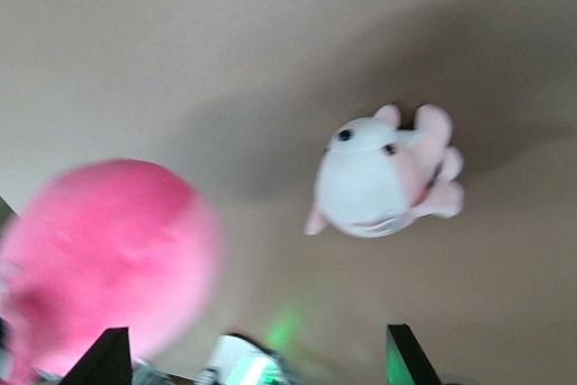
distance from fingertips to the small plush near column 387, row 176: 242 millimeters.
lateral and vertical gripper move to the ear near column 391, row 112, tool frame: Right 129 millimeters, up 92 millimeters.
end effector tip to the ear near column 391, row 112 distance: 369 millimeters.
